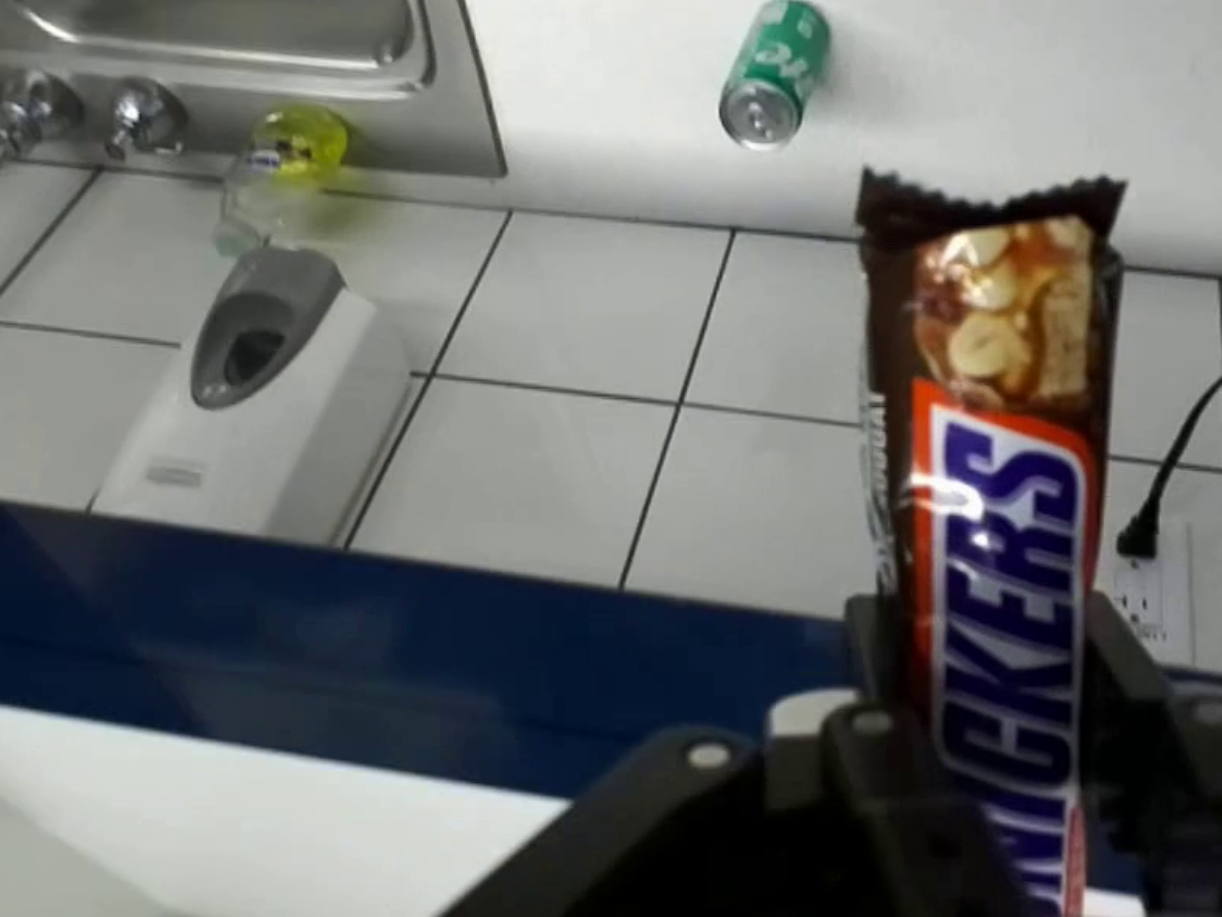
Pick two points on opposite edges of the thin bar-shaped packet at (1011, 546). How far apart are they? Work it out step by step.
Real span ~ 2.8 cm
Edges: (876, 543), (1098, 548)
Span in the image = sqrt((1098 - 876)**2 + (548 - 543)**2) = 222 px
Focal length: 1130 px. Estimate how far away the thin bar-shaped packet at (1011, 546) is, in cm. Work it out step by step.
Depth = focal length * real span / span in the image = 1130 * 2.8 / 222 = 14.3 cm
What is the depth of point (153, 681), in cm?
34.7
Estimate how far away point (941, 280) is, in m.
0.133
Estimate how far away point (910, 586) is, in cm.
14.7
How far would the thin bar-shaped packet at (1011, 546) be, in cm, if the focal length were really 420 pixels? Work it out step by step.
Depth = focal length * real span / span in the image = 420 * 2.8 / 222 = 5.3 cm
